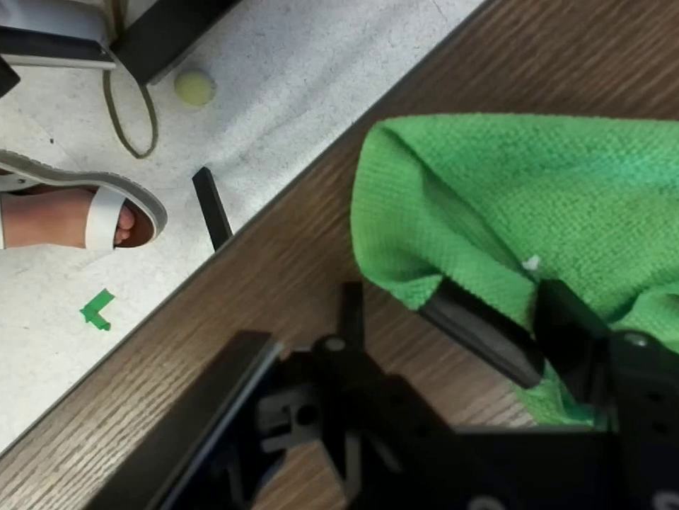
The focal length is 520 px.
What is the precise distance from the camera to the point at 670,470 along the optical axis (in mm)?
73

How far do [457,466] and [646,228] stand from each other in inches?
4.25

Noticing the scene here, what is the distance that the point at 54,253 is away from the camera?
98.1 centimetres

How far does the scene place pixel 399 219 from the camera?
0.500 feet

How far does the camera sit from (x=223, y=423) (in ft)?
0.314

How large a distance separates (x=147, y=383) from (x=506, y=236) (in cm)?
13.6

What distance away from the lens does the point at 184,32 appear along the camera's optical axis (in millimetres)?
806

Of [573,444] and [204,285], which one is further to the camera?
[204,285]

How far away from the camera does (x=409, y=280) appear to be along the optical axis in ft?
0.502

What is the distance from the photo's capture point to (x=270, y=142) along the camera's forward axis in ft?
2.910

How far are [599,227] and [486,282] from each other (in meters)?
0.036

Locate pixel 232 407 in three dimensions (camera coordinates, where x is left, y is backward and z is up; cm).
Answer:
(2.0, -10.0, -2.9)

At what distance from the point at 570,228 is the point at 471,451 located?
9.3cm

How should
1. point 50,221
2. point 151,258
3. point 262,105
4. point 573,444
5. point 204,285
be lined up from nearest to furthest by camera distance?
1. point 573,444
2. point 204,285
3. point 50,221
4. point 262,105
5. point 151,258

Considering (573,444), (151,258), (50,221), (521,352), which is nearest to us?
(573,444)

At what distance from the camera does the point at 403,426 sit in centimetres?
8.7

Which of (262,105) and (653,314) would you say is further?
(262,105)

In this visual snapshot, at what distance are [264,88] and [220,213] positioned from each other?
0.217m

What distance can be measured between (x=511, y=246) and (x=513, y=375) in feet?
0.125

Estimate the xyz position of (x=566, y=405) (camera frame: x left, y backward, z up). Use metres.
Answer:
(-0.070, -0.156, -0.046)

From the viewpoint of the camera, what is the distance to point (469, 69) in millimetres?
151

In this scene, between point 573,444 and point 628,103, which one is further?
point 628,103

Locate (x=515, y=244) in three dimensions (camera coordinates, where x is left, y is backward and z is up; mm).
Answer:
(-53, -154, 3)
